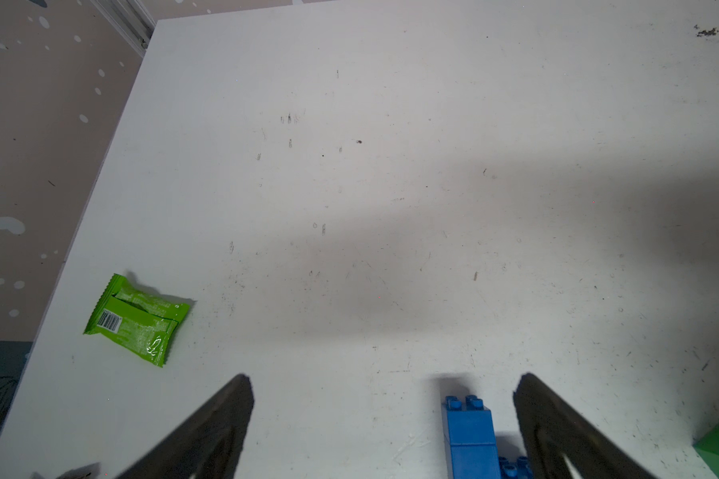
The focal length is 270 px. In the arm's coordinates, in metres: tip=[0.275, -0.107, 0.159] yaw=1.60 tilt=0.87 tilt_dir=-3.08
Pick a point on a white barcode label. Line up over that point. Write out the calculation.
White barcode label: at (110, 321)
Going straight down, the gripper lands at: (389, 369)
Error right in the picture ≈ -0.256 m
Error up in the picture ≈ 0.037 m
Picture right, in the arm's axes = (cos(yaw), sin(yaw)) = (cos(1.60), sin(1.60)) = (-0.029, 1.000)
Picture up, in the arm's axes = (-sin(yaw), cos(yaw)) = (-1.000, -0.029)
Move = error right * picture right + error up * picture up = -0.256 * (-0.029, 1.000) + 0.037 * (-1.000, -0.029) = (-0.030, -0.257) m
New position = tip + move = (0.275, -0.107) + (-0.030, -0.257) = (0.245, -0.364) m
Distance to move = sqrt((-0.030)^2 + (-0.257)^2) = 0.259 m
Lined up before the move (within 0.02 m)? 0.259 >= 0.02, so no
